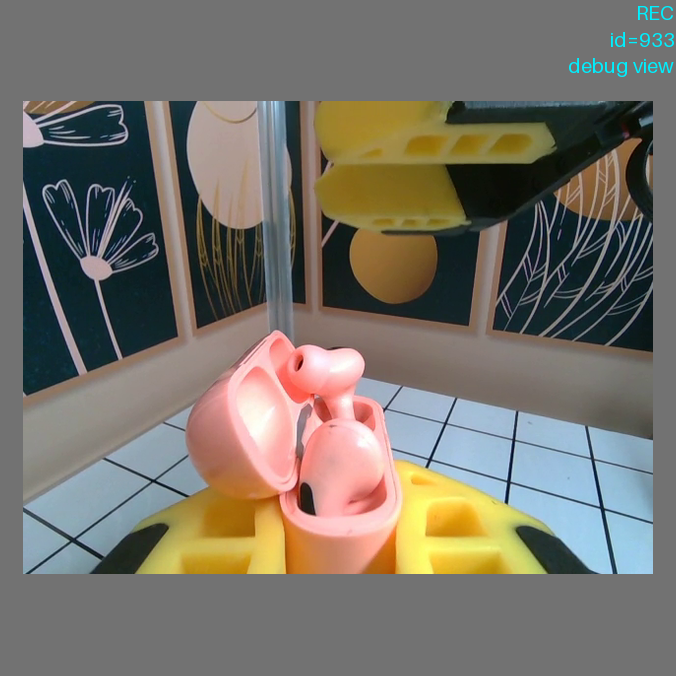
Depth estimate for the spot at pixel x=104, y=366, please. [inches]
21.5 inches.
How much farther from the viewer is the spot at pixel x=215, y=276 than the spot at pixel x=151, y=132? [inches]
6.3 inches.
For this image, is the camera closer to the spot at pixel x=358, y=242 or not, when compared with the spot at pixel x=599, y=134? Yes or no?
No.
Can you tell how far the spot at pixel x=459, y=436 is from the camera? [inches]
22.8 inches.
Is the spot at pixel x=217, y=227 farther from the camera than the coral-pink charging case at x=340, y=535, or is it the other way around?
The spot at pixel x=217, y=227.
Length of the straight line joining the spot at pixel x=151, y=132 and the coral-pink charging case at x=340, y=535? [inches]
25.4 inches.
